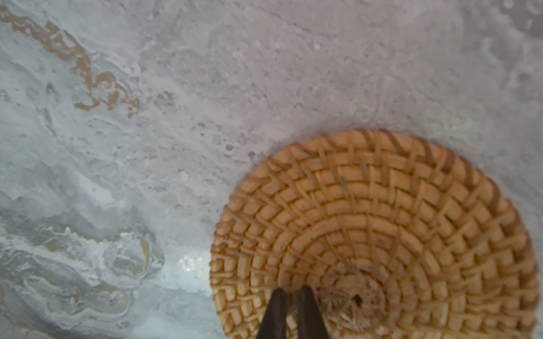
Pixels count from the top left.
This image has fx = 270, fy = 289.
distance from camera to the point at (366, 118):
0.08 m
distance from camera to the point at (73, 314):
0.14 m
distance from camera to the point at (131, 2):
0.09 m
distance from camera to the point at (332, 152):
0.08 m
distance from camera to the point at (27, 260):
0.14 m
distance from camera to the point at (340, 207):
0.09 m
